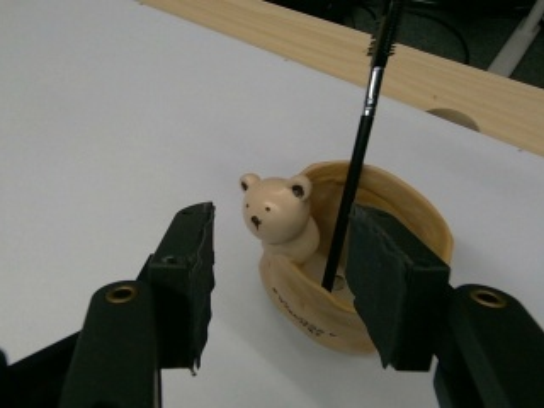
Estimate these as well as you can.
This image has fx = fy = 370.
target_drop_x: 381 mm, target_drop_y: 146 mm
which one is more distant the upright brush located at x=351, y=179 or the point at x=381, y=310
The upright brush located at x=351, y=179.
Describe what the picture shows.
A dark two-jawed gripper is positioned over a white surface around a tan, bear-decorated container holding a thin black brush.
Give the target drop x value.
The target drop x value is 381 mm.
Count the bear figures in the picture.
There is one bear figure.
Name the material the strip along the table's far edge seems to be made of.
Light-colored wood
